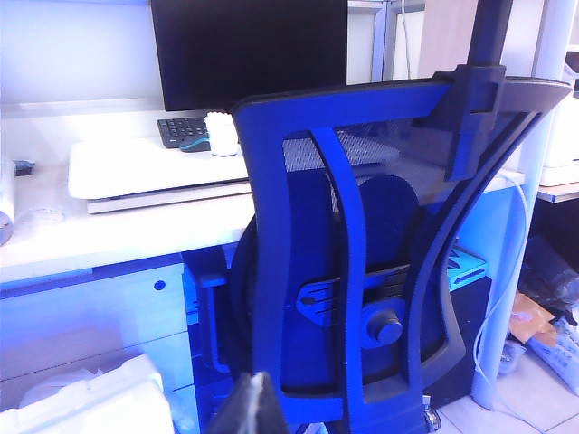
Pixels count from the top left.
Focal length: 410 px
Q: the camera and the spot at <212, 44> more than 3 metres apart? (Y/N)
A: N
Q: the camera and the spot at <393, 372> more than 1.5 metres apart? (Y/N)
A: N
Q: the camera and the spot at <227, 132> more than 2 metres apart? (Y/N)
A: N
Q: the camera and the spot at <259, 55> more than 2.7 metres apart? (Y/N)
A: N
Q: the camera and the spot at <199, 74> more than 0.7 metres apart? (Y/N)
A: Y
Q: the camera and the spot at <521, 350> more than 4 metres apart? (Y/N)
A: N
